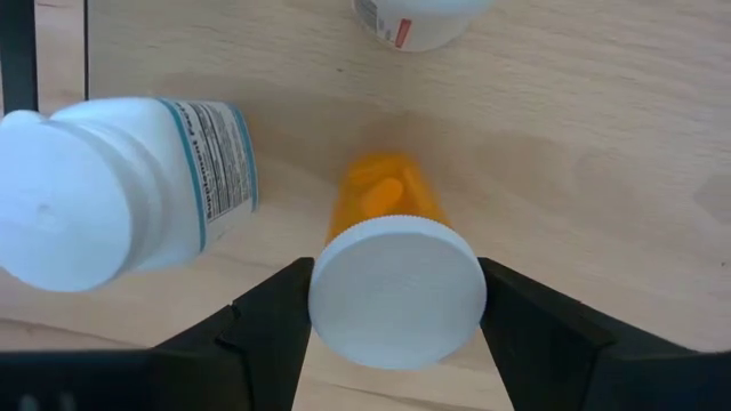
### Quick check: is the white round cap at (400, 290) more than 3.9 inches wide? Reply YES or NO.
NO

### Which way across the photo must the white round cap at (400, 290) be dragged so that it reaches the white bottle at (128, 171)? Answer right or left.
left

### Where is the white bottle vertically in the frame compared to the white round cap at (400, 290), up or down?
up

